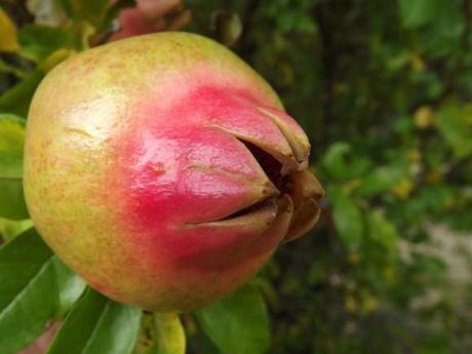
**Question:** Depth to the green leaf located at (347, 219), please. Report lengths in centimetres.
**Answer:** 74.6 centimetres.

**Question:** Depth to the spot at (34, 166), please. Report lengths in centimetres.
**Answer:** 46.7 centimetres.

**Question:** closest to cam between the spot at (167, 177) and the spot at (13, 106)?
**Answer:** The spot at (167, 177).

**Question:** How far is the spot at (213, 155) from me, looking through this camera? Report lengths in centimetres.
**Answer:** 42.6 centimetres.

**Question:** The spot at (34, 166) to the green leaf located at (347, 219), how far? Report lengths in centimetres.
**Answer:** 32.5 centimetres.

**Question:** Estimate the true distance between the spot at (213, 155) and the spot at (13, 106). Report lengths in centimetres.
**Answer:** 14.0 centimetres.

